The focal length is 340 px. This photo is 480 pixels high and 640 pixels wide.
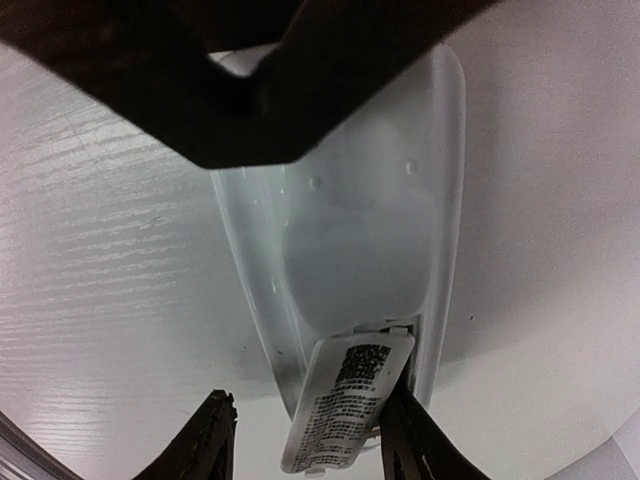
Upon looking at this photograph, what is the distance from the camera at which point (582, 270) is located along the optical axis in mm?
107

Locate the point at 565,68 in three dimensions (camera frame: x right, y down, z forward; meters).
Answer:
(0.068, -0.047, 0.067)

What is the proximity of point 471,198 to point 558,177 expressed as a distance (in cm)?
3.3

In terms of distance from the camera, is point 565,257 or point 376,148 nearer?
point 376,148

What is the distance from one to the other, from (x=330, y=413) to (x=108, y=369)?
74 mm

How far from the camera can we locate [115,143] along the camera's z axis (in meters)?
0.063

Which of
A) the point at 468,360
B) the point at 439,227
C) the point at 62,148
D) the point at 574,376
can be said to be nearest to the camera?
the point at 62,148

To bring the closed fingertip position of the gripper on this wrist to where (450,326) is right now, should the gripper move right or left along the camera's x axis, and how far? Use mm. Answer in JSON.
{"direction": "right", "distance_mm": 47}

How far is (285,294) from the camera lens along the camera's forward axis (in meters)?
0.083

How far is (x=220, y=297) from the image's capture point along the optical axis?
0.087m

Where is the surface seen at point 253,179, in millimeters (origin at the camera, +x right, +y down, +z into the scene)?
(-12, -13, 71)

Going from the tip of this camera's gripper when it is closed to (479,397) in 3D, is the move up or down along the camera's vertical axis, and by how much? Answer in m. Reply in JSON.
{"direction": "down", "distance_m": 0.022}

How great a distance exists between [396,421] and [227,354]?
0.053m

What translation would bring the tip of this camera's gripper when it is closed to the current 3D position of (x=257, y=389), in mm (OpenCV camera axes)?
(-18, -2, 15)

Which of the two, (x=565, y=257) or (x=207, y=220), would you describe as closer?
(x=207, y=220)

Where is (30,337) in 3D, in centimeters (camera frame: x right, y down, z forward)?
(-9.4, 3.2, 8.5)

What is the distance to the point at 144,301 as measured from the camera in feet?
0.276

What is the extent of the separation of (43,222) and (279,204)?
6.1 cm

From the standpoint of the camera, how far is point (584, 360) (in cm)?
15.0

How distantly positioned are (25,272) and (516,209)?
14.2 centimetres

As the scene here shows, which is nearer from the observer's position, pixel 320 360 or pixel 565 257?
pixel 320 360

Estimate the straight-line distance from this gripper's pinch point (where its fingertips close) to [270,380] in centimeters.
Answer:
1.9

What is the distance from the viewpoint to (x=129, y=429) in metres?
0.115

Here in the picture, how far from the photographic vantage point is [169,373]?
99mm

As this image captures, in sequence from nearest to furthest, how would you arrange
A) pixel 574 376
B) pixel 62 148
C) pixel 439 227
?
pixel 62 148 → pixel 439 227 → pixel 574 376

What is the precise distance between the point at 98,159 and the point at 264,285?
50mm

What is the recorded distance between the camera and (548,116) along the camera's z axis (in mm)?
74
